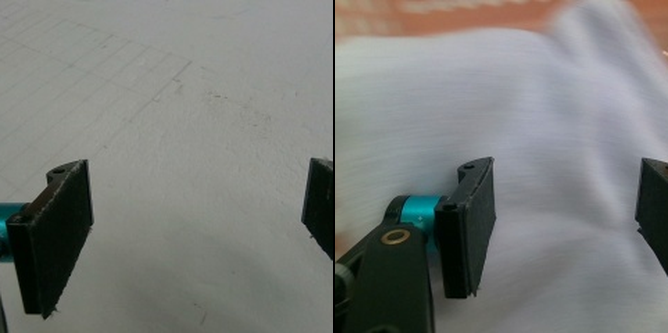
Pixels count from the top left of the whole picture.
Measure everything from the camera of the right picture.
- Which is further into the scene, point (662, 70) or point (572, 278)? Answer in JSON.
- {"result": "point (662, 70)"}
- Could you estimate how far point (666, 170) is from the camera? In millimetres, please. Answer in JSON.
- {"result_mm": 89}
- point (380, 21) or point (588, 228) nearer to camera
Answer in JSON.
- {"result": "point (588, 228)"}
